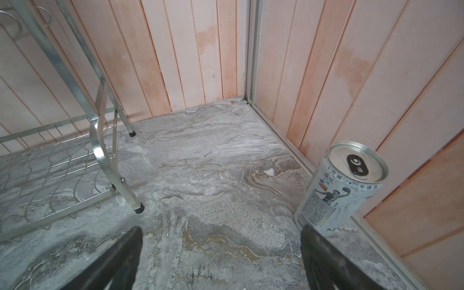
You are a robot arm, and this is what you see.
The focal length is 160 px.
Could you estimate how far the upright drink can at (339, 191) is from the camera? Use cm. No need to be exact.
17 cm

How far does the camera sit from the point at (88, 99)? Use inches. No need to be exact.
9 in

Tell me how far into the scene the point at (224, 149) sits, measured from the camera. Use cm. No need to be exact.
40 cm

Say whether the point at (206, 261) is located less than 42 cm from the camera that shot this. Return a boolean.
true

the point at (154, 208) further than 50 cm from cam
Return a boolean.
false

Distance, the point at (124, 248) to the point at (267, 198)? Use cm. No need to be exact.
27 cm

